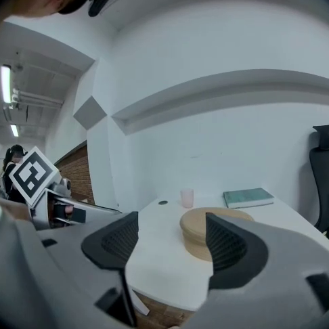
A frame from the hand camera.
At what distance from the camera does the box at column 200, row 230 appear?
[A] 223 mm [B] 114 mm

A

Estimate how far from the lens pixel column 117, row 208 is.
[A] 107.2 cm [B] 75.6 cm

B

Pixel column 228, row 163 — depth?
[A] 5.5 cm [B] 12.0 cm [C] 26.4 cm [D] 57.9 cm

D

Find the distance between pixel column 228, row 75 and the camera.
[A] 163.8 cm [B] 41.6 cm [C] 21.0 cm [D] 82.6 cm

B

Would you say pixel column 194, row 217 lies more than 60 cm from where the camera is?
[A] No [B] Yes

A

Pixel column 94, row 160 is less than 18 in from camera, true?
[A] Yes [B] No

B

